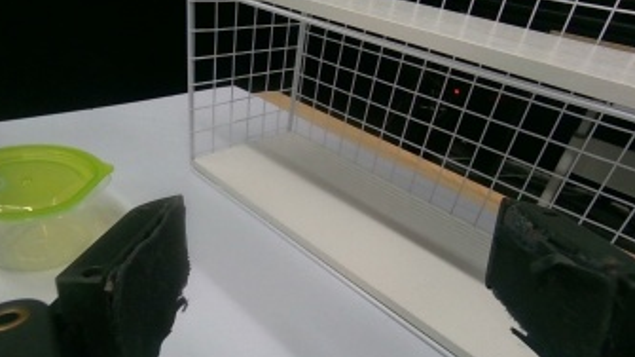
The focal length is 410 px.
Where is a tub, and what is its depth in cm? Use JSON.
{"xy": [18, 198], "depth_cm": 29.1}
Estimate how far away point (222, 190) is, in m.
0.431
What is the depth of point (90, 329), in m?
0.064
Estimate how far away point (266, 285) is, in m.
0.327
